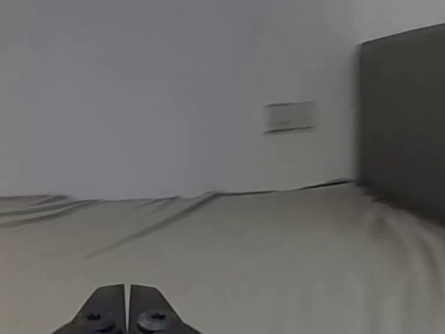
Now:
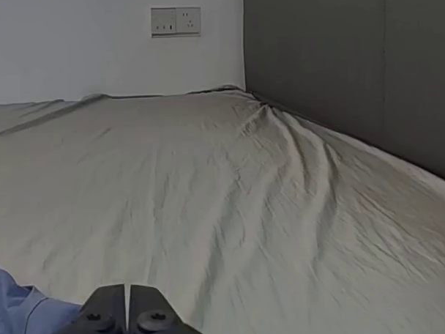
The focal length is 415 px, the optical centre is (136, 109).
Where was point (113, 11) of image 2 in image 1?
[227, 108]
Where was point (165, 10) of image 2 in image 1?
[280, 106]
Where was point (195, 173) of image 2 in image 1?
[331, 287]
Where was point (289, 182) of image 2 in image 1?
[419, 293]
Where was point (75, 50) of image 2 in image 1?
[189, 147]
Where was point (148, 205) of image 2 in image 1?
[294, 325]
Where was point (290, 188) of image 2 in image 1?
[421, 301]
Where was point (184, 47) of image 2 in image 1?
[296, 143]
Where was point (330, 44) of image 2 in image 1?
out of view
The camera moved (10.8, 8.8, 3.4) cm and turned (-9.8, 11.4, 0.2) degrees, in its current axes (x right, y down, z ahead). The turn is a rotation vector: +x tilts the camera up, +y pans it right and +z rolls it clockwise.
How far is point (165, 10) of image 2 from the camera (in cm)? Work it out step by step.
Same point in image 1: (280, 106)
Lens distortion: too large to triangulate
Depth ≈ 141.8 cm
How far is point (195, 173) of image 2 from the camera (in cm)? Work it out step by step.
Same point in image 1: (331, 287)
Lens distortion: too large to triangulate
Depth ≈ 73.6 cm
